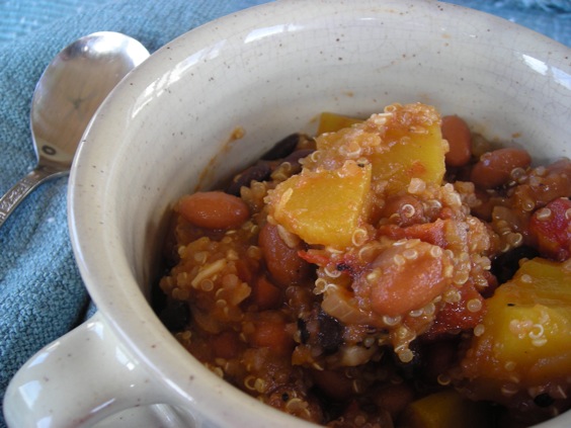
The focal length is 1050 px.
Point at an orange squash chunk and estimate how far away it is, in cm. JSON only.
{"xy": [323, 203], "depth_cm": 16.5}
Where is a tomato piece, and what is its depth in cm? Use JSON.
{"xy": [461, 312], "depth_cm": 16.4}
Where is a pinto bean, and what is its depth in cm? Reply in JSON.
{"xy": [404, 278], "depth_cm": 15.5}
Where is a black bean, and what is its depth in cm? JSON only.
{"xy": [510, 262], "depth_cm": 17.6}
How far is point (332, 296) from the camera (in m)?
0.162
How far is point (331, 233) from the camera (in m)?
0.163
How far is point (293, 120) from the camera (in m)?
0.204
